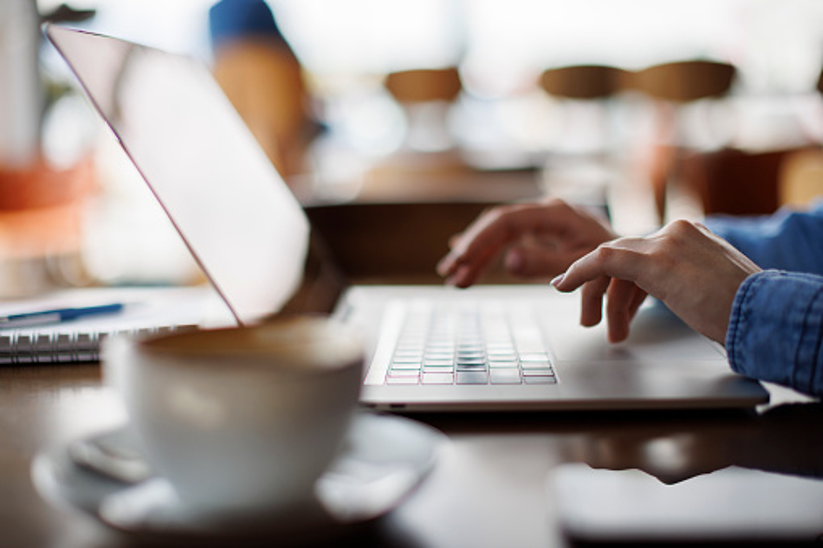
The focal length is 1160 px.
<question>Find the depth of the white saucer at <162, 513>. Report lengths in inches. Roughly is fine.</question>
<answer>From the lens, the white saucer at <162, 513> is about 18 inches away.</answer>
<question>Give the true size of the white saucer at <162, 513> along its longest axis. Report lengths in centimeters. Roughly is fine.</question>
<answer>In real life, the white saucer at <162, 513> is about 15 centimeters long.</answer>
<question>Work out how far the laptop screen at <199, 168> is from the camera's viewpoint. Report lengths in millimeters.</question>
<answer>In camera coordinates, the laptop screen at <199, 168> has a depth of 710 millimeters.</answer>
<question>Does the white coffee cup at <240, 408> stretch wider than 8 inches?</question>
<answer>no</answer>
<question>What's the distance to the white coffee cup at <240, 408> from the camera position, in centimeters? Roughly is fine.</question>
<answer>The white coffee cup at <240, 408> sits 43 centimeters from the camera.</answer>
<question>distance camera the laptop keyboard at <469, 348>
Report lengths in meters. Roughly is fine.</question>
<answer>The depth of the laptop keyboard at <469, 348> is 0.66 meters.</answer>
